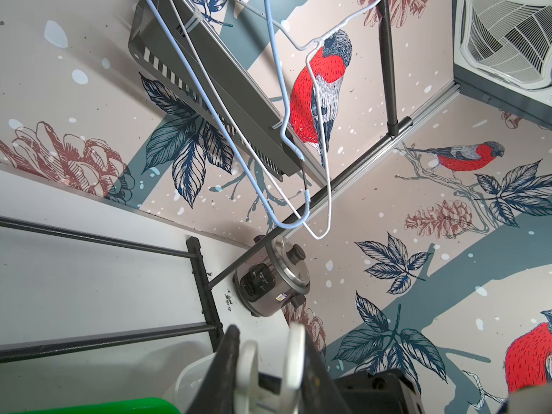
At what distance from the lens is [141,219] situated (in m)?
0.585

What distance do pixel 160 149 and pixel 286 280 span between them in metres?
0.457

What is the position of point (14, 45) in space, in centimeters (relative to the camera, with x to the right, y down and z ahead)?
(-40.3, -23.2, 33.2)

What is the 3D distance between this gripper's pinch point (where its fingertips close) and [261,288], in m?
0.590

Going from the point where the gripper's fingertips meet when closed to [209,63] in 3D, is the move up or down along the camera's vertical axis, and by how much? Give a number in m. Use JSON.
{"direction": "up", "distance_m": 0.301}

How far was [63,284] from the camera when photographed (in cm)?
36.3

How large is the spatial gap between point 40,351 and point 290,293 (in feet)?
1.694

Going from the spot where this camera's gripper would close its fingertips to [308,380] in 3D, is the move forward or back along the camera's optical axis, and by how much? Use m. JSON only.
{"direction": "back", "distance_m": 0.028}

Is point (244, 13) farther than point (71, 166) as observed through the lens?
No

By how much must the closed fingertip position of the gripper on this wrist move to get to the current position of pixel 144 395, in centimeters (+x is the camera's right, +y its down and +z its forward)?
(-20.5, 23.1, 26.9)

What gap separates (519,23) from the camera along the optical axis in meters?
1.735

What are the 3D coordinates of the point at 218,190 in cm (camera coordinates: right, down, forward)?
(-18.3, -5.0, 73.1)

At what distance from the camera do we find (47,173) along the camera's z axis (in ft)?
1.527

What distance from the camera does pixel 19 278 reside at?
32.3 cm

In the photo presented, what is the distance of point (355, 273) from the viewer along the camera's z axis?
32.39 inches

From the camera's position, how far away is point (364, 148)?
0.903 metres

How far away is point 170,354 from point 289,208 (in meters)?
0.642

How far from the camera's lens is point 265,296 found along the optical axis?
0.667m

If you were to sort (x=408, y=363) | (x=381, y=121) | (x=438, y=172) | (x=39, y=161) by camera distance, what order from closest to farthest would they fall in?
1. (x=39, y=161)
2. (x=408, y=363)
3. (x=438, y=172)
4. (x=381, y=121)

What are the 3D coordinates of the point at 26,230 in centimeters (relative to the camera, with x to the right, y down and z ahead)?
(-41.2, 3.7, 36.4)

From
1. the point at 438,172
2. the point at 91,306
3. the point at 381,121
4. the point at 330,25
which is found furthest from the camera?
the point at 381,121

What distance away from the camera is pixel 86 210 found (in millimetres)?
476

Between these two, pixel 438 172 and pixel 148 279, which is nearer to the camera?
pixel 148 279

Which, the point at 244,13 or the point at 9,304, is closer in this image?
the point at 9,304

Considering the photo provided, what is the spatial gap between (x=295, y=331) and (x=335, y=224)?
2.843 feet

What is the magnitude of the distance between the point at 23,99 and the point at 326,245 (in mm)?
890

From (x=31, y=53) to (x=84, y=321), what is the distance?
16.08 inches
